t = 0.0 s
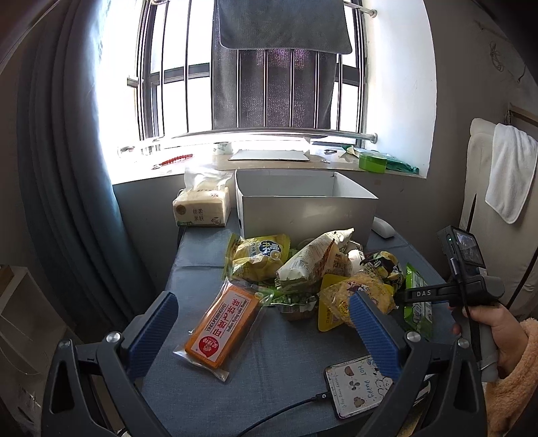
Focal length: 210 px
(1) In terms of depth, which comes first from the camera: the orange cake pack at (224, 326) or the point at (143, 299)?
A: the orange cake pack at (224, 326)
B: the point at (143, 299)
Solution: A
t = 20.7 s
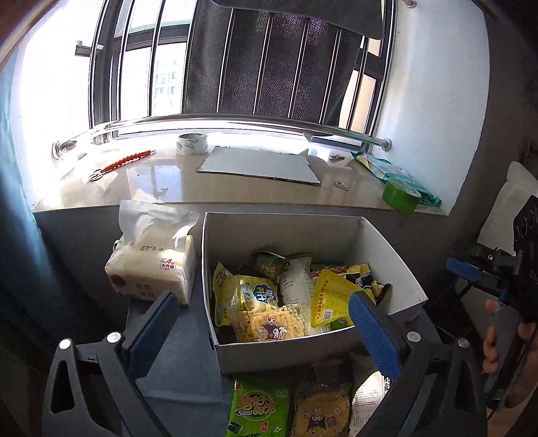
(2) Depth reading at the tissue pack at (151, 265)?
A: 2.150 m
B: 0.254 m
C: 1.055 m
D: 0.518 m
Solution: B
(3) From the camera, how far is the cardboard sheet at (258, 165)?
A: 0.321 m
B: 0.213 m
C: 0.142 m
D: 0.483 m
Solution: D
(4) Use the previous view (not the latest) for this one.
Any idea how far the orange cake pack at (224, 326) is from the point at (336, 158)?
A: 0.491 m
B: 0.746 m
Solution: B
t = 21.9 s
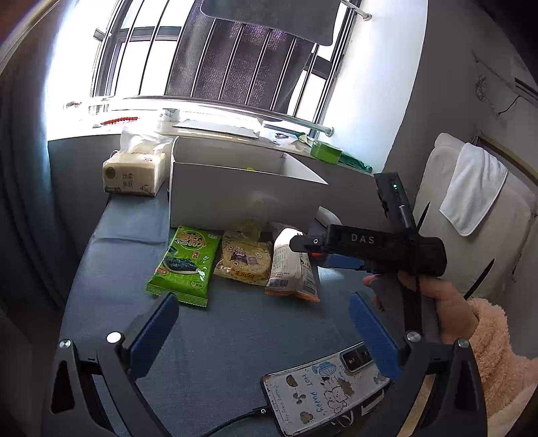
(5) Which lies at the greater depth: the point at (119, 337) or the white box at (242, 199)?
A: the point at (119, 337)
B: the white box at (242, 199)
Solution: B
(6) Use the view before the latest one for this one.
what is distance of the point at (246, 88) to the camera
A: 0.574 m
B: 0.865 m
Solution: A
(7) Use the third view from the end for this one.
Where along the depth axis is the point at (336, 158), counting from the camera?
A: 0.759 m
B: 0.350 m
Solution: A
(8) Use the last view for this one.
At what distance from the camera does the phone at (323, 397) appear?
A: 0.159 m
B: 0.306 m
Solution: A
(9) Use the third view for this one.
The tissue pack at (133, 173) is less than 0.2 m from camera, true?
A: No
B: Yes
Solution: A
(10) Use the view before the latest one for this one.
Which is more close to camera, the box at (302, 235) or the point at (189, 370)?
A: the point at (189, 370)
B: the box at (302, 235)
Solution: A
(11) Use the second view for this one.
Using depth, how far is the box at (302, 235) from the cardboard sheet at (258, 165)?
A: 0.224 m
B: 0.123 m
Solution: A
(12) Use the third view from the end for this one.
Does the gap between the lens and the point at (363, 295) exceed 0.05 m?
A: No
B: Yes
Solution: B
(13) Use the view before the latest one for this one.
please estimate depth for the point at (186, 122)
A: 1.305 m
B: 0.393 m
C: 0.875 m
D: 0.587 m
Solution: D
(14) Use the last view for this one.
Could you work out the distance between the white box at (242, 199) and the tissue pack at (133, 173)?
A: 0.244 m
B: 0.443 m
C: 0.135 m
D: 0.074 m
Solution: A
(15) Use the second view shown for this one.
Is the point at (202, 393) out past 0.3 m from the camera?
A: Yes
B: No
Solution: B
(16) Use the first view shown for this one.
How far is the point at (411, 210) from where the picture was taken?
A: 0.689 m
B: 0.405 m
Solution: A
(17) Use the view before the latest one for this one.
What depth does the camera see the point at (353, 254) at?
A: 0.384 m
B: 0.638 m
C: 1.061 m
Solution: A
